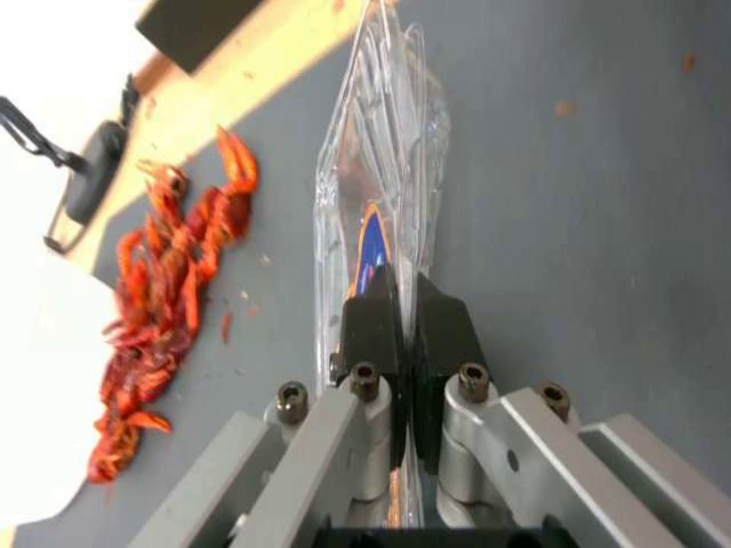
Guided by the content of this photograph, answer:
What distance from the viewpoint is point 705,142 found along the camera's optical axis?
0.484 feet

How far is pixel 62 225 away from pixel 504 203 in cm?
78.5

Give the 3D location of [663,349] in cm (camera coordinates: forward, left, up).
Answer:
(13.8, -11.1, -2.1)

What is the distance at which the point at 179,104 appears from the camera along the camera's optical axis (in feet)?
1.675

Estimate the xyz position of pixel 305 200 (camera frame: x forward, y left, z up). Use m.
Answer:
(0.277, 0.046, 0.042)

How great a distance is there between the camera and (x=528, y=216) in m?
0.180

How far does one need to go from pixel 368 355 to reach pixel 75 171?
2.421 ft

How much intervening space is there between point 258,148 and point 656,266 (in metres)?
0.299

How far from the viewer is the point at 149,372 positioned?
0.304 m

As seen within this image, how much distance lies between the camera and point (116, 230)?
519 mm

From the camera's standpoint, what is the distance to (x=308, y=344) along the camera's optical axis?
0.238m

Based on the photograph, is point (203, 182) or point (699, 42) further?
point (203, 182)

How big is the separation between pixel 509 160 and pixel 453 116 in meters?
0.044

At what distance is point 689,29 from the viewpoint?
0.533 ft

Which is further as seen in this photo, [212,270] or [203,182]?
[203,182]

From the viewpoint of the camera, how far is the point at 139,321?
1.102ft

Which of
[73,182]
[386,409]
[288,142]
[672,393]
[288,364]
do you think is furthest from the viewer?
[73,182]

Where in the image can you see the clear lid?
[381, 168]
